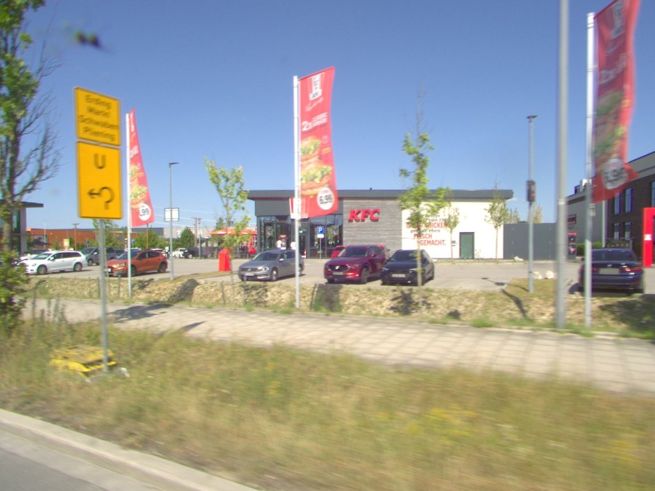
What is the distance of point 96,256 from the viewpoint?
132 ft

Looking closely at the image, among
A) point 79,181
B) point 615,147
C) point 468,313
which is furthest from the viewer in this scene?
point 468,313

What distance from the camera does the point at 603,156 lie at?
29.9 feet

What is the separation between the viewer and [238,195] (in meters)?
16.0

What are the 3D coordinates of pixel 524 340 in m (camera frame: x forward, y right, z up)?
(6.50, 2.96, -1.37)

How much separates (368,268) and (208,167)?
8.21 m

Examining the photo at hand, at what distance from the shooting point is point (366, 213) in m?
40.1

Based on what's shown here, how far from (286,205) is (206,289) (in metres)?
22.6

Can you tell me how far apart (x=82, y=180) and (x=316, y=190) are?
7.94 meters

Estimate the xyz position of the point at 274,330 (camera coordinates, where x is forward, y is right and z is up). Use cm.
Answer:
(766, -95, -146)

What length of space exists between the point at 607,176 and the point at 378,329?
5655mm

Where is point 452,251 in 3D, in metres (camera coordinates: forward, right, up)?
(38.51, 11.11, -0.57)

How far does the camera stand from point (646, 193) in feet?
117

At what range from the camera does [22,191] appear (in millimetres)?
6622

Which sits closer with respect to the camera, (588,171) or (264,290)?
(588,171)

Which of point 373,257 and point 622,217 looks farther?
point 622,217

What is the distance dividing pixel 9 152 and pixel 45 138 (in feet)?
1.93

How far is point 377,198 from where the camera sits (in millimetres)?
39979

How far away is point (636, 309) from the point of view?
1252 centimetres

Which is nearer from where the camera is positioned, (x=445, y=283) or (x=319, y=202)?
(x=319, y=202)

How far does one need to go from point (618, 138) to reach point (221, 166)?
11710mm

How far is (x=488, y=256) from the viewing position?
37902 mm

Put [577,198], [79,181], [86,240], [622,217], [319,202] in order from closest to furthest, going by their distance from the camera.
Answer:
[79,181] → [319,202] → [622,217] → [577,198] → [86,240]
